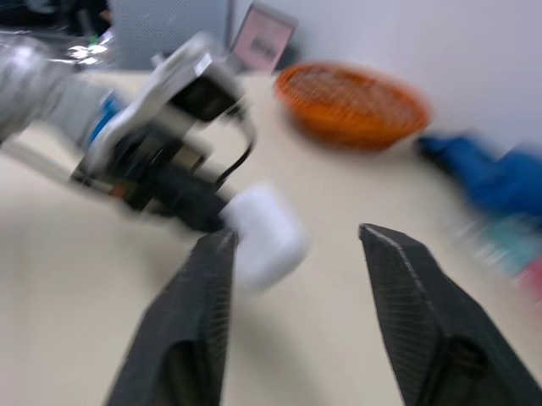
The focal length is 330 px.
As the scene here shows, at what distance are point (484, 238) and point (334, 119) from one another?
285 millimetres

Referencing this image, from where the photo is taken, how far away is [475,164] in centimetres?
51.6

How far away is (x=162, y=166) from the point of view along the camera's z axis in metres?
0.23

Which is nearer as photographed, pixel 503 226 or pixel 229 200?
pixel 229 200

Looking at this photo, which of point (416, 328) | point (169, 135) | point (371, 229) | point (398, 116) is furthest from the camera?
point (398, 116)

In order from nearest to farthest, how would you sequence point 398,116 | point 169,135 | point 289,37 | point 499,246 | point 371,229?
point 371,229
point 169,135
point 499,246
point 398,116
point 289,37

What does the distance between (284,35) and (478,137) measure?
66.6cm

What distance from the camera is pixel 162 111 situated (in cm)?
24.0

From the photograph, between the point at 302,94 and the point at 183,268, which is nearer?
the point at 183,268

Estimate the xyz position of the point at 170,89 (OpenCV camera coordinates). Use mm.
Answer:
(-72, -81, 230)

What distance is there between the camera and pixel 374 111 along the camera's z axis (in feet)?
2.33

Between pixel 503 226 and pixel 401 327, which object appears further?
pixel 503 226

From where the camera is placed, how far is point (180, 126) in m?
0.25

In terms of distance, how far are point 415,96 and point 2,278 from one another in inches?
27.80

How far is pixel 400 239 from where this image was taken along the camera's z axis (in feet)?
0.27

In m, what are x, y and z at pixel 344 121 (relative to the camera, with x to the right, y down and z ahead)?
(0.118, -0.138, 0.546)

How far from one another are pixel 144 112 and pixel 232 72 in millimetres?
71

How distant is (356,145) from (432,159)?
0.16 metres

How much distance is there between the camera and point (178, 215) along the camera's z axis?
0.801ft

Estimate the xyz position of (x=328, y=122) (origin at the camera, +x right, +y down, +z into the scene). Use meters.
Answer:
(0.092, -0.139, 0.556)

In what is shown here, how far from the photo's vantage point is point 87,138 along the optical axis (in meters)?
0.26

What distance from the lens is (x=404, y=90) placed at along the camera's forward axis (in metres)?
0.68
